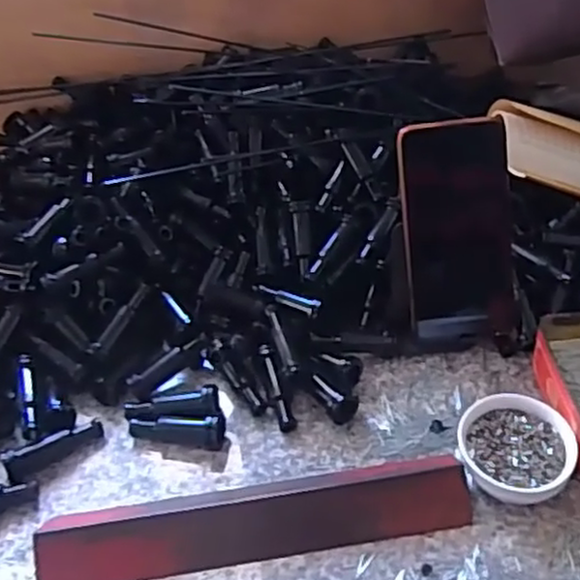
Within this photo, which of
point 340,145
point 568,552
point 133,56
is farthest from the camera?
point 133,56

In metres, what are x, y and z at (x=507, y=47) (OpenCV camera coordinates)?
(0.188, -0.208, 0.571)

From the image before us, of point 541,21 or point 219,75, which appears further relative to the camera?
point 219,75

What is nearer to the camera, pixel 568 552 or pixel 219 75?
pixel 568 552

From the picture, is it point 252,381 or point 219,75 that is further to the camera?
point 219,75

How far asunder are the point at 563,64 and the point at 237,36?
341 millimetres

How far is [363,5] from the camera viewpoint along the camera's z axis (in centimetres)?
66.5

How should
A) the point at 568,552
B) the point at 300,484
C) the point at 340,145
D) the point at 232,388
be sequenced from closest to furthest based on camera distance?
the point at 568,552 < the point at 300,484 < the point at 232,388 < the point at 340,145

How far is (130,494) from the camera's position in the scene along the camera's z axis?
0.490m

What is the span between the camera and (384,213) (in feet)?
1.893

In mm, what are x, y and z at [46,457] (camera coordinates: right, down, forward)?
(-166, 112, 511)

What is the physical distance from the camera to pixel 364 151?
59.5 centimetres

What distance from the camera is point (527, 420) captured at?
0.478 metres

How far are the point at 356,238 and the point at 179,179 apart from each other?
0.169 meters

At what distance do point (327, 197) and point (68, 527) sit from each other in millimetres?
309

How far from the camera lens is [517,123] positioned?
0.572m

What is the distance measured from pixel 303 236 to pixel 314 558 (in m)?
0.239

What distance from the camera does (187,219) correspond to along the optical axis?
61.0 cm

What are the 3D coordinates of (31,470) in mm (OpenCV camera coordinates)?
(-174, 119, 504)

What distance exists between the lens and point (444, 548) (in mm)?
441

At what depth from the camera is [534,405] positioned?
0.480 meters

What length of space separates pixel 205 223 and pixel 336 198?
0.117 meters

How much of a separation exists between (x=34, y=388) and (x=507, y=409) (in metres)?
0.341
